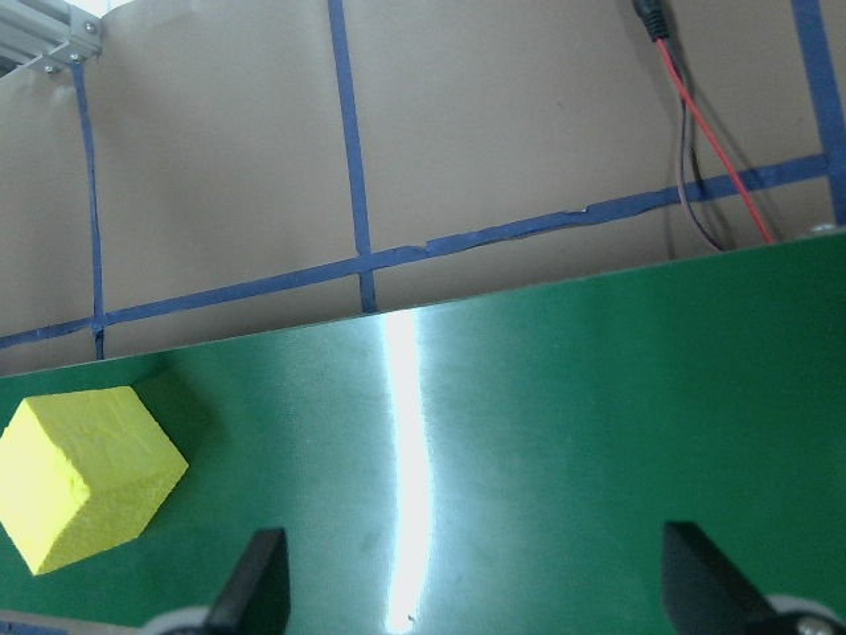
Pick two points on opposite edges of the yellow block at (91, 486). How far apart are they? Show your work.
Physical span ≈ 8.6 cm
Endpoints: (55, 394), (116, 547)
Span in the image = √((116 - 55)² + (547 - 394)²) = 165 px
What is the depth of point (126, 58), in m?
0.468
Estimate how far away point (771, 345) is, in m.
0.204
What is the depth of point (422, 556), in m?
0.258
